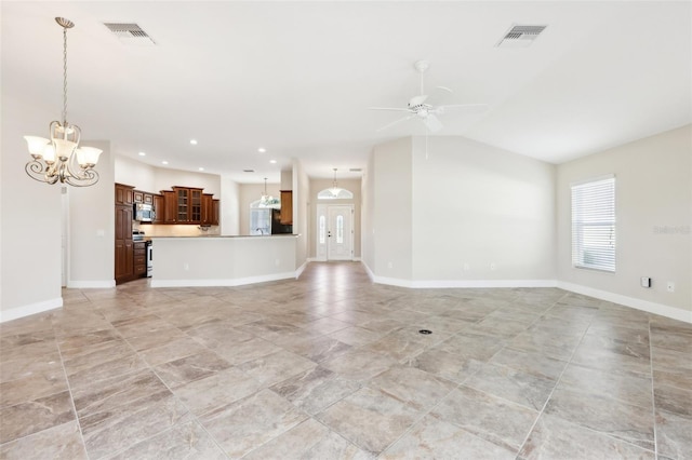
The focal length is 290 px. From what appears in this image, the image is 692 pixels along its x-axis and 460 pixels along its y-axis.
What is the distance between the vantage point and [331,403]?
1.99 metres

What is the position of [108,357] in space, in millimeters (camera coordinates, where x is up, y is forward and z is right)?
(-1183, 2705, -2191)

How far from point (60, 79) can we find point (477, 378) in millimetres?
5548

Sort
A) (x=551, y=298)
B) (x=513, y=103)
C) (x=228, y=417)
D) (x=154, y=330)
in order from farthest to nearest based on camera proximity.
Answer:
(x=551, y=298), (x=513, y=103), (x=154, y=330), (x=228, y=417)

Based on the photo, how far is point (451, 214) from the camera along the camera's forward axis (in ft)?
19.0

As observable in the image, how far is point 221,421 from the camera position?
1.79 meters

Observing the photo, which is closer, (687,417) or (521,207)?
(687,417)

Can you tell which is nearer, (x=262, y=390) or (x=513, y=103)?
(x=262, y=390)

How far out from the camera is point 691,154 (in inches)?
146

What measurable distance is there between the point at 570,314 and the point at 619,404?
2434 mm

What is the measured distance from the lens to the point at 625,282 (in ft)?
15.0

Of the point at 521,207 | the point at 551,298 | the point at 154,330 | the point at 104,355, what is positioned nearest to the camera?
the point at 104,355

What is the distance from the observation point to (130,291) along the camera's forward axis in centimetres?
567

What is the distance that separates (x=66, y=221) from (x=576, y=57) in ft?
28.2

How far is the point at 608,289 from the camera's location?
4855 mm

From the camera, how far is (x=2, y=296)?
3.83m

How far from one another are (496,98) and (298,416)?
4.42 meters

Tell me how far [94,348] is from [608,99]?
6430 mm

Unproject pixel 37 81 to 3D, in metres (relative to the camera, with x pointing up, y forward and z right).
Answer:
(1.81, 3.56, -3.75)

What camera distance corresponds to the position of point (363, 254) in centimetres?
957

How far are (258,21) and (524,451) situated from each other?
3.60 m

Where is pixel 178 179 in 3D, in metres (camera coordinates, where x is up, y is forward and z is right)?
(1.54, 8.99, -5.13)
